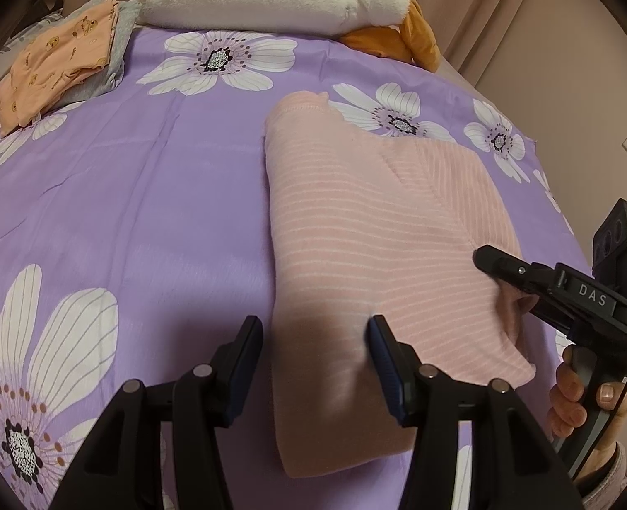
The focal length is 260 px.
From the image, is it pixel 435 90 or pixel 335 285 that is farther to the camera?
pixel 435 90

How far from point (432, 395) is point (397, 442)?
0.050m

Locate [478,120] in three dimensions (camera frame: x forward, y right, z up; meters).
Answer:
(0.398, 0.343, 0.285)

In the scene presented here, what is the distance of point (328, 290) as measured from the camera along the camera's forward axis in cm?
10.8

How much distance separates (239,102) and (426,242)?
0.248m

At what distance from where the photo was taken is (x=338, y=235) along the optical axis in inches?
4.72

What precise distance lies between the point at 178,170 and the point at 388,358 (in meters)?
0.188

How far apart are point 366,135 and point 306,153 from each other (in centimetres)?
8.0

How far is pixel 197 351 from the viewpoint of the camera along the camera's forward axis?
10.9 cm

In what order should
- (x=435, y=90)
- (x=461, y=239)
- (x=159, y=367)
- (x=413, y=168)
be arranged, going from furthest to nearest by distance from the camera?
(x=435, y=90), (x=413, y=168), (x=461, y=239), (x=159, y=367)

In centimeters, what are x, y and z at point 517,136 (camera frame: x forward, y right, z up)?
(43.7, 51.4, 30.5)

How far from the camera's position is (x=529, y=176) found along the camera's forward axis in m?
0.440

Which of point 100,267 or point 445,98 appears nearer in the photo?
point 100,267

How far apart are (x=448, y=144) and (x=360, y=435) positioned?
0.245 m

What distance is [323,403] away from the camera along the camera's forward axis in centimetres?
9.3

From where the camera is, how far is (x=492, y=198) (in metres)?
0.177

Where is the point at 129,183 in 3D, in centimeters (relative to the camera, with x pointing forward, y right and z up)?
(15.2, -14.1, 5.5)

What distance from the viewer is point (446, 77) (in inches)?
20.83

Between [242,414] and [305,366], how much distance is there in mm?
40

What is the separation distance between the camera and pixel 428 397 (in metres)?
0.064

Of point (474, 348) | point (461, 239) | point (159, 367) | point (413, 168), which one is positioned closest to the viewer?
point (159, 367)

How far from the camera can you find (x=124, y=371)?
0.297 ft

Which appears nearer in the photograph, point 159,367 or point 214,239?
point 159,367
